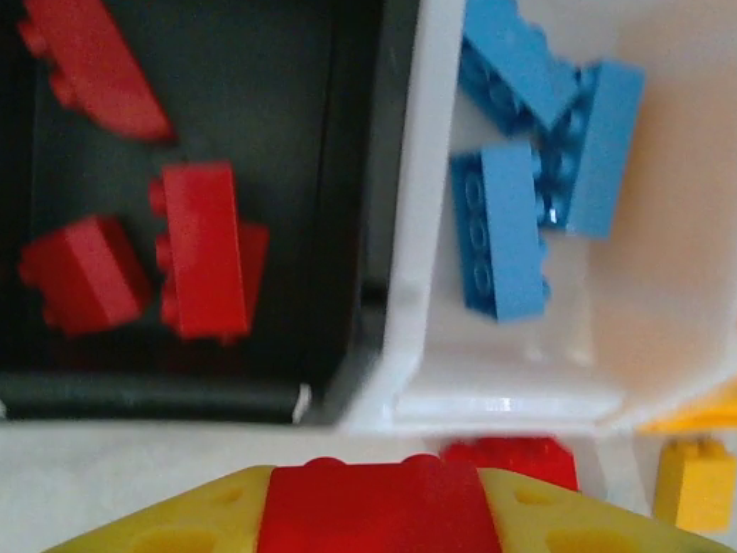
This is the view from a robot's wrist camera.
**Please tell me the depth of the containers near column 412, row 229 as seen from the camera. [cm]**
Estimated at 14 cm.

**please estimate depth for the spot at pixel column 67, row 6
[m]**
The depth is 0.16 m.

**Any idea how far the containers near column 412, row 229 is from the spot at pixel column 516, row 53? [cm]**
Looks like 9 cm.

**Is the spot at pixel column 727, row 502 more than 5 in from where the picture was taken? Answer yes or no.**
yes

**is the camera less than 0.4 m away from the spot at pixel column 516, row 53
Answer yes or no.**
yes

